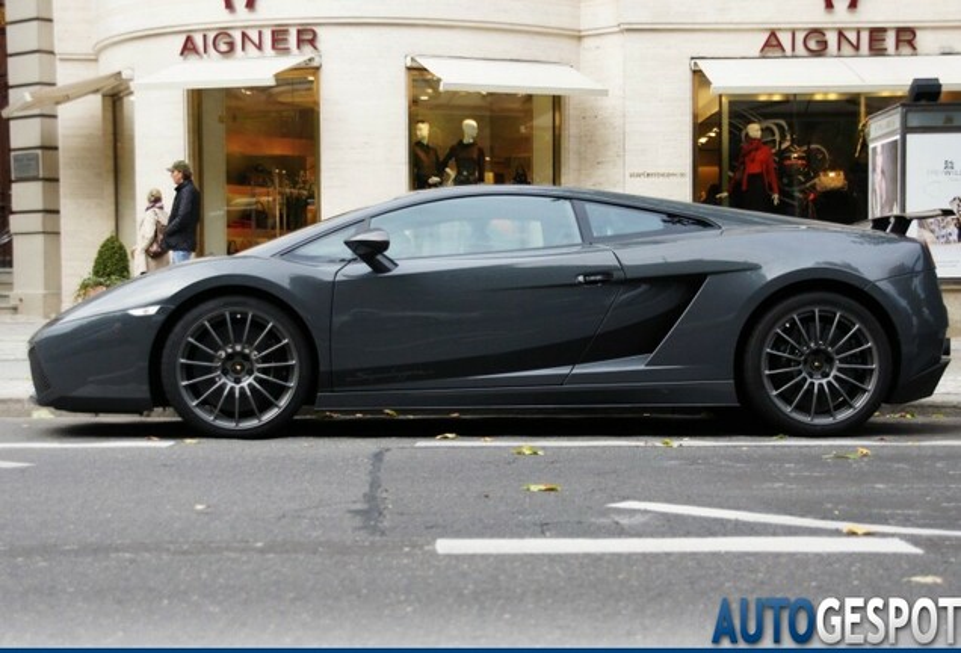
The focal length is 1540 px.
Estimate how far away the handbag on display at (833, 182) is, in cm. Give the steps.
Endpoints: (814, 182), (846, 178)
Actual span ≈ 37.7 cm
Span in the image = sqrt((846 - 814)^2 + (182 - 178)^2) = 32 px
Depth = focal length * actual span / span in the image = 1540 * 37.7 / 32 = 1814.3 cm
